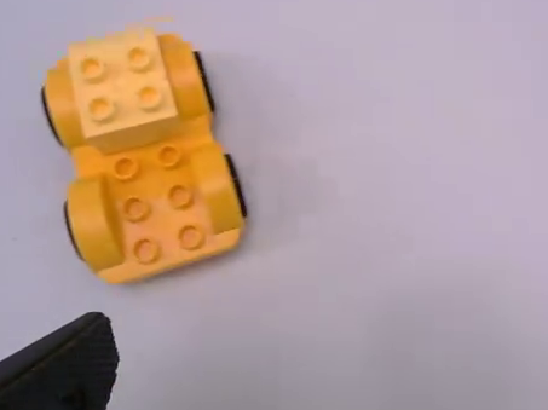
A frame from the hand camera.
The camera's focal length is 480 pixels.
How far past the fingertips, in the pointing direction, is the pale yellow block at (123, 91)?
Approx. 0.090 m.
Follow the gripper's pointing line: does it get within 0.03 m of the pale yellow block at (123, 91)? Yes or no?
No
